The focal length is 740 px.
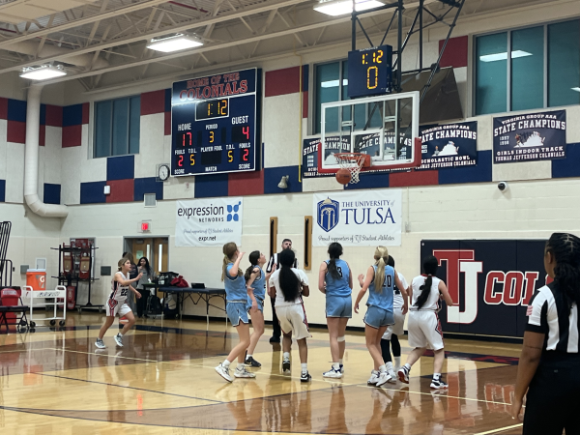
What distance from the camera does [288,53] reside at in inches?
742

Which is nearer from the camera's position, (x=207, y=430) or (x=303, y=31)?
(x=207, y=430)

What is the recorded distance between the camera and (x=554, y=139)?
1448 centimetres

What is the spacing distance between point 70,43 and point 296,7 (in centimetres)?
666

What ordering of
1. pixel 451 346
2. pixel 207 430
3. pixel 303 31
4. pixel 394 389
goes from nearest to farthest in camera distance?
pixel 207 430 → pixel 394 389 → pixel 451 346 → pixel 303 31

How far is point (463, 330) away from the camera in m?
15.6

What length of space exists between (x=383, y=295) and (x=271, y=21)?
9699 mm

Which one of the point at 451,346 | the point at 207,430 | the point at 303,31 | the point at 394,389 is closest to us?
the point at 207,430

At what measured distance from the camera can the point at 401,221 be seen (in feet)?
54.7

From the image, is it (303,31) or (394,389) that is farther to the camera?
(303,31)

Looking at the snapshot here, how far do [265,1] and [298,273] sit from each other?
784 cm

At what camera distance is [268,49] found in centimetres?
1931

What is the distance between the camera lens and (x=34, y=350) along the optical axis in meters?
13.0

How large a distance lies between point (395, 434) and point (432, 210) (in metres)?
9.95

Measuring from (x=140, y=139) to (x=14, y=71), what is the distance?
4.50 meters

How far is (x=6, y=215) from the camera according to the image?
2270 cm

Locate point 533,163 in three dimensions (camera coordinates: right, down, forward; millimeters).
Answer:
(4866, -1074, 14758)

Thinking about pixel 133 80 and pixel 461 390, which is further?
pixel 133 80

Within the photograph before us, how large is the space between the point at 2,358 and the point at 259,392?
5286mm

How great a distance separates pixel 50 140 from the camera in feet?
78.7

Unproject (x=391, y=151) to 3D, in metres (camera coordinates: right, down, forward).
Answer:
(1.75, -1.14, 12.69)

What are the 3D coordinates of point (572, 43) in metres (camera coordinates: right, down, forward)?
(5.60, -3.46, 14.61)

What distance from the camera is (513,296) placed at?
588 inches
